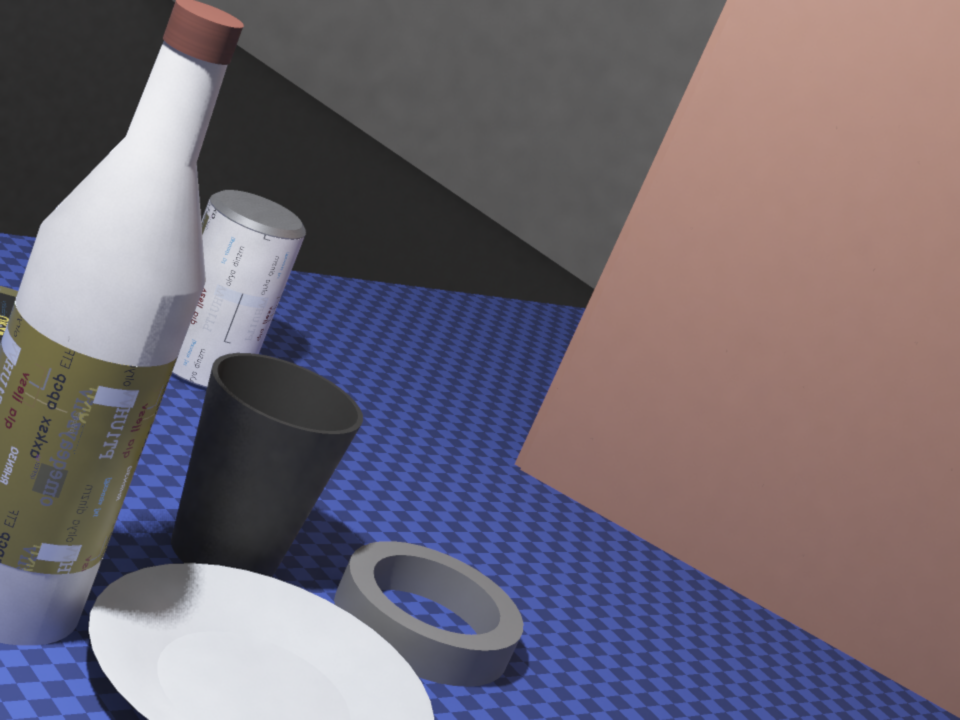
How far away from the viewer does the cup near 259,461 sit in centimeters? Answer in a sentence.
Measured from the camera, the cup near 259,461 is 88.1 cm away.
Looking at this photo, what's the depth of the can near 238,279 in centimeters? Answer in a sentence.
The can near 238,279 is at a depth of 110.1 cm.
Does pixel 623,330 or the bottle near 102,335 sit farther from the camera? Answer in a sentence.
Of pixel 623,330 and the bottle near 102,335, the one farther from the camera is pixel 623,330.
